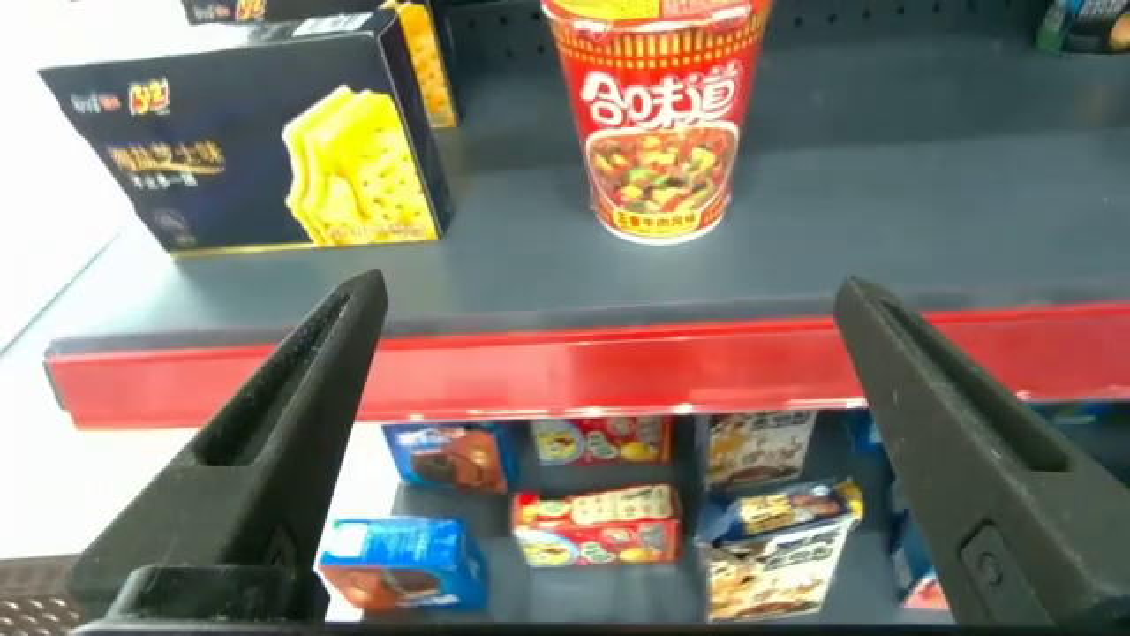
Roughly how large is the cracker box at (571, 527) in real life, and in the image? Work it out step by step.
Actual span ≈ 14.7 cm
Edges: (512, 531), (678, 522)
Span in pixels = √((678 - 512)² + (531 - 522)²) = 166 px
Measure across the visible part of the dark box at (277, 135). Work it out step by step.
Actual span ≈ 15.8 cm
Edges: (95, 150), (426, 123)
Span in pixels = √((426 - 95)² + (150 - 123)²) = 332 px
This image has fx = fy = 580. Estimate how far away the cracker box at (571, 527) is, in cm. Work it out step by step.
Depth = focal length · actual span / span in pixels = 580 · 14.7 / 166 = 51.4 cm
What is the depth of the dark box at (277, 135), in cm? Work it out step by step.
Depth = focal length · actual span / span in pixels = 580 · 15.8 / 332 = 27.6 cm
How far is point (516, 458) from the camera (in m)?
0.637
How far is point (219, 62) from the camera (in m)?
0.239
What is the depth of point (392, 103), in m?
0.248
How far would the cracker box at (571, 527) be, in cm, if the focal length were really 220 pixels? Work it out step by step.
Depth = focal length · actual span / span in pixels = 220 · 14.7 / 166 = 19.5 cm
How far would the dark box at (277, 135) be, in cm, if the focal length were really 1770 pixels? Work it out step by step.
Depth = focal length · actual span / span in pixels = 1770 · 15.8 / 332 = 84.2 cm
